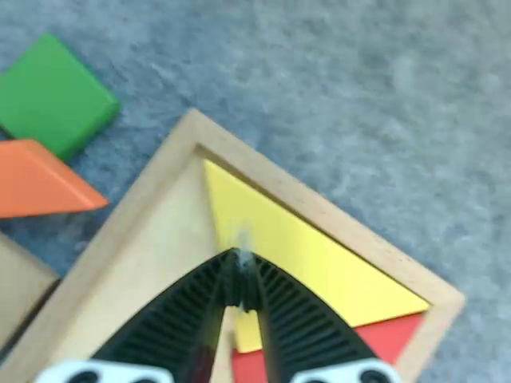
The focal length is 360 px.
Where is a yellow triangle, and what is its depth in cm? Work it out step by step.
Position in the image: (366, 297)
Endpoints: (211, 202), (391, 317)
Size in the image = √((391 - 211)² + (317 - 202)²) = 214 px
Physical size ≈ 7.5 cm
Distance from the camera = focal length × physical size / size in the image = 360 × 7.5 / 214 = 12.6 cm
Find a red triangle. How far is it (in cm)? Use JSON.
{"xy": [387, 337], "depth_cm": 12.6}
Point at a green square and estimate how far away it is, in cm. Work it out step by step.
Position in the image: (53, 103)
Endpoints: (12, 65), (86, 140)
Size in the image = √((86 - 12)² + (140 - 65)²) = 105 px
Physical size ≈ 3.6 cm
Distance from the camera = focal length × physical size / size in the image = 360 × 3.6 / 105 = 12.3 cm
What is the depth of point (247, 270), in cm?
12.0
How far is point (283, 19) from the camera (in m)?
0.139
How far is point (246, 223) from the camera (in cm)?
12.6
